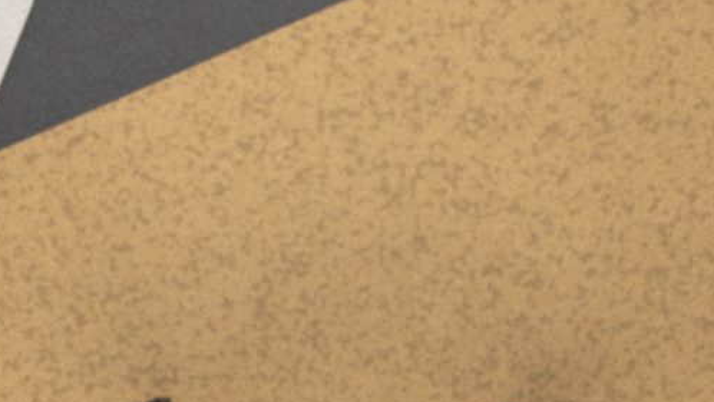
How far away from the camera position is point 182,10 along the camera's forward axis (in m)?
0.175

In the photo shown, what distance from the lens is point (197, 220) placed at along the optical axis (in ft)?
0.408

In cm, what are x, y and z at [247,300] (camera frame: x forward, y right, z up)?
(12.6, -2.4, -2.2)

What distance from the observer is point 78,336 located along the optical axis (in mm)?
128

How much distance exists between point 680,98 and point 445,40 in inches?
1.99

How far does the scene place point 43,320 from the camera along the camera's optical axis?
127mm

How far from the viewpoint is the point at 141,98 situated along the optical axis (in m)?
0.121

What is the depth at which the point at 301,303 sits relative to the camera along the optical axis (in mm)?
126

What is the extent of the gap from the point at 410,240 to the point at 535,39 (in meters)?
0.049

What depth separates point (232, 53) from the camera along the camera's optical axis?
0.120m

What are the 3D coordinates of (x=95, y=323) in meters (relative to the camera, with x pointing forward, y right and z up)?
(0.127, -0.059, -0.027)

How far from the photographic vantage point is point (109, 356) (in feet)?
0.420

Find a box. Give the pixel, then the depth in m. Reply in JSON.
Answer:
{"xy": [383, 240], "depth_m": 0.125}

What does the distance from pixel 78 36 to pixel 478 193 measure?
0.436ft

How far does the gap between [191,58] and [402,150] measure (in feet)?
0.288
